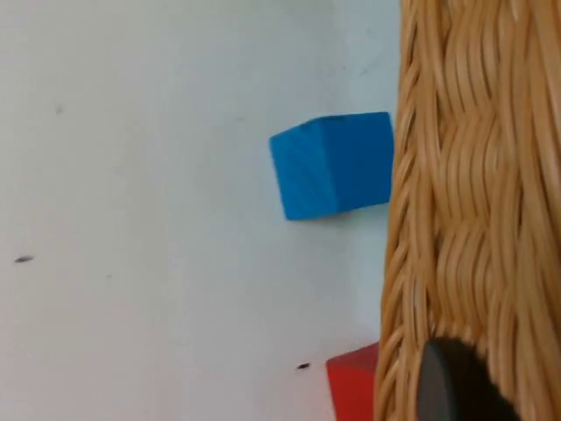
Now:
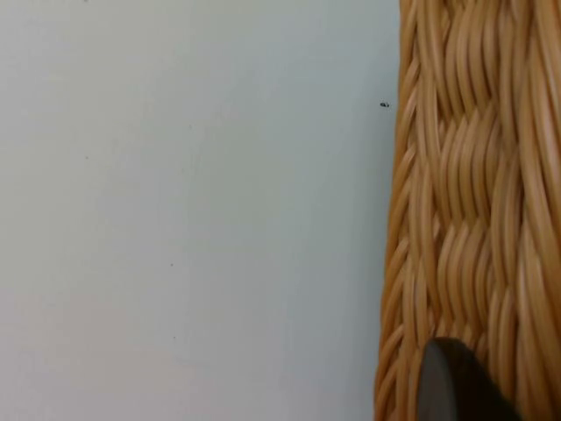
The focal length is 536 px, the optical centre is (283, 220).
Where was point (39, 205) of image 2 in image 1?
out of view
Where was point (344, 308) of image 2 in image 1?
out of view
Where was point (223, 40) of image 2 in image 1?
out of view
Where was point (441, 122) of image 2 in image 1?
moved
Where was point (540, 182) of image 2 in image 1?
moved
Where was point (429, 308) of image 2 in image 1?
moved
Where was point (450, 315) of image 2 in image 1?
moved
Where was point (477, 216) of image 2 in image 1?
moved
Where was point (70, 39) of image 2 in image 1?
out of view
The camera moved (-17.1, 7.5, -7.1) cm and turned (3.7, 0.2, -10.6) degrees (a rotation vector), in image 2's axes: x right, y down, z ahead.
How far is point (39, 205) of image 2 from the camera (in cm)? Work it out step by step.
In image 1: out of view, so can't triangulate
Depth by eye ≈ 21.6 cm
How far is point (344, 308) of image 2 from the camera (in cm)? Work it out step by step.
In image 1: out of view, so can't triangulate
Depth by eye ≈ 29.8 cm
